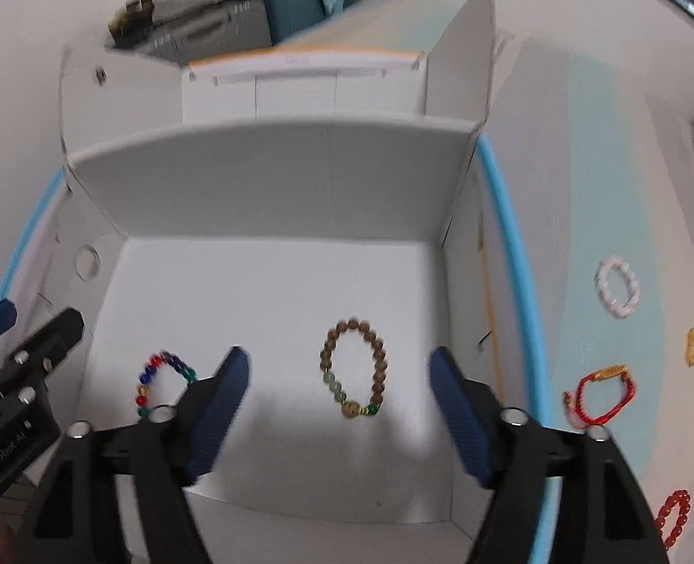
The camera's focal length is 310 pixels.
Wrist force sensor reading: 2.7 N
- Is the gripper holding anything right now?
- No, the gripper's jaws are open and not holding anything.
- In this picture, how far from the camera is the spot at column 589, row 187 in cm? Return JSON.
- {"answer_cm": 31.9}
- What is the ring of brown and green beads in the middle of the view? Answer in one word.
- Bracelet
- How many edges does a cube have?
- Twelve edges
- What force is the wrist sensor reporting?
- The wrist sensor is reporting a force of 2.7 N.
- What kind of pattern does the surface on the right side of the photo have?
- Pastel stripes
